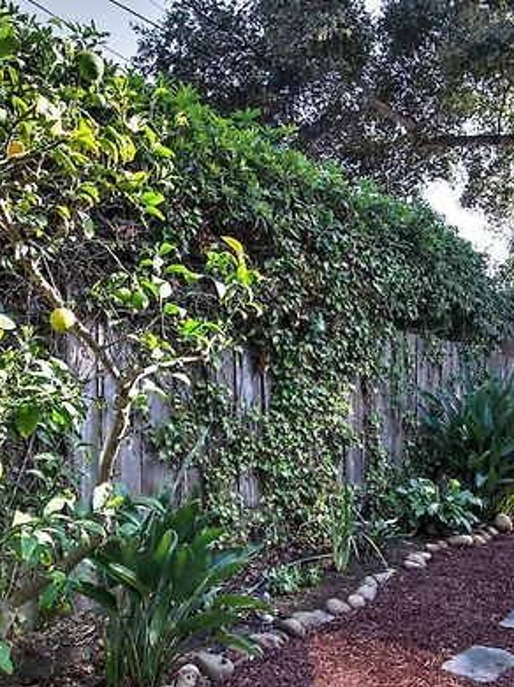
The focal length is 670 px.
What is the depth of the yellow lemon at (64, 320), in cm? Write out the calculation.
Edges: (49, 320), (76, 320)
Real size ≈ 5.1 cm
Size in the image = 76 - 49 = 27 px
Distance = focal length · real size / size in the image = 670 · 5.1 / 27 = 126.6 cm
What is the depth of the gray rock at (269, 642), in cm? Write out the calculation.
Edges: (250, 639), (283, 639)
Real size ≈ 12.0 cm
Size in the image = 283 - 250 = 33 px
Distance = focal length · real size / size in the image = 670 · 12.0 / 33 = 243.6 cm
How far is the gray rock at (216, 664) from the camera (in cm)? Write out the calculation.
Edges: (193, 658), (234, 669)
Real size ≈ 13.6 cm
Size in the image = √((234 - 193)² + (669 - 658)²) = 42 px
Distance = focal length · real size / size in the image = 670 · 13.6 / 42 = 217.0 cm
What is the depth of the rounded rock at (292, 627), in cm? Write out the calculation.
Edges: (280, 620), (303, 637)
Real size ≈ 11.0 cm
Size in the image = √((303 - 280)² + (637 - 620)²) = 29 px
Distance = focal length · real size / size in the image = 670 · 11.0 / 29 = 254.1 cm
